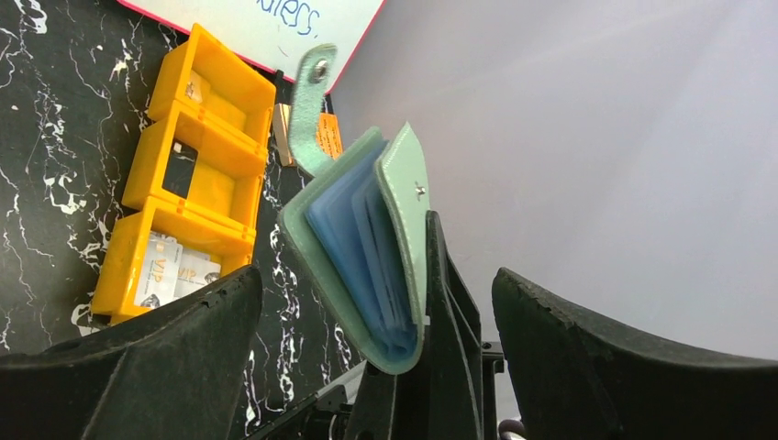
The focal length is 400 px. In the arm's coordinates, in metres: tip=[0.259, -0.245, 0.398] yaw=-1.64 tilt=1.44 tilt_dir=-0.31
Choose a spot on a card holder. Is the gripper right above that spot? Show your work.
Card holder: pixel (367, 238)
Where the gripper would land: (375, 270)
Offset right in the image ≈ -0.021 m
Offset up in the image ≈ 0.004 m
Image right, in the arm's axes = (cos(yaw), sin(yaw)) = (cos(-1.64), sin(-1.64)) = (-0.069, -0.998)
Image up, in the arm's axes = (-sin(yaw), cos(yaw)) = (0.998, -0.069)
Move = offset right · image right + offset up · image up = -0.021 · (-0.069, -0.998) + 0.004 · (0.998, -0.069) = (0.005, 0.021) m
Goal = tip + move = (0.259, -0.245) + (0.005, 0.021) = (0.264, -0.224) m
Distance to move = √(0.005² + 0.021²) = 0.022 m
Lined up (within 0.02 m)? 0.022 ≥ 0.02, so no
